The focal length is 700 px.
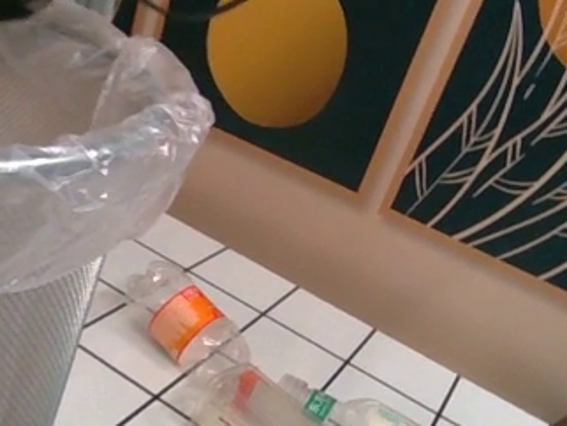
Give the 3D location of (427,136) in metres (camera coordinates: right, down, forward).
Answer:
(0.154, -0.081, 0.791)

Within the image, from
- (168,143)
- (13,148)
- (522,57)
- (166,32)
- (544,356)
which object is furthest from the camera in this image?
(166,32)

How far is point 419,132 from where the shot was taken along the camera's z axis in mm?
793

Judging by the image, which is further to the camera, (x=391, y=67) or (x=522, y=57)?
(x=391, y=67)

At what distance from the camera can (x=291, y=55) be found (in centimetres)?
83.2

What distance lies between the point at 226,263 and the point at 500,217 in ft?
0.995

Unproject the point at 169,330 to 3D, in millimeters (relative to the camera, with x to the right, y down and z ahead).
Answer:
(-99, 102, 597)

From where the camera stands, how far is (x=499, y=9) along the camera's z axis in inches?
28.92

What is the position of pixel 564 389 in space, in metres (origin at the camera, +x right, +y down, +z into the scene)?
(0.306, 0.195, 0.786)

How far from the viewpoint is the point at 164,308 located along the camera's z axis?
604mm

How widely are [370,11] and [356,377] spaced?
39.0cm

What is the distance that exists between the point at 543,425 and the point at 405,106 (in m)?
0.363

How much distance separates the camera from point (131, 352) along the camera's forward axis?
0.599 metres

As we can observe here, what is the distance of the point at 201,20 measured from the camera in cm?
86.7

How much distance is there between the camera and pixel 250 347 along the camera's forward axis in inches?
26.50

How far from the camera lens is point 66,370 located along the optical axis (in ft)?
1.147

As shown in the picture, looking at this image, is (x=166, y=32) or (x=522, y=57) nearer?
(x=522, y=57)

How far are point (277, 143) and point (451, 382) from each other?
1.123 ft

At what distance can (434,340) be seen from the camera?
83.3cm

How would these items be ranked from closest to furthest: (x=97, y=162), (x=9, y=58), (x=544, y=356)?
1. (x=97, y=162)
2. (x=9, y=58)
3. (x=544, y=356)

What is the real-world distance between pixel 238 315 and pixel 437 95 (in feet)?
1.034

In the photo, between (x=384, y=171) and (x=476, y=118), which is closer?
(x=476, y=118)

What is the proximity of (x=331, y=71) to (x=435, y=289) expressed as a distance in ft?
0.904
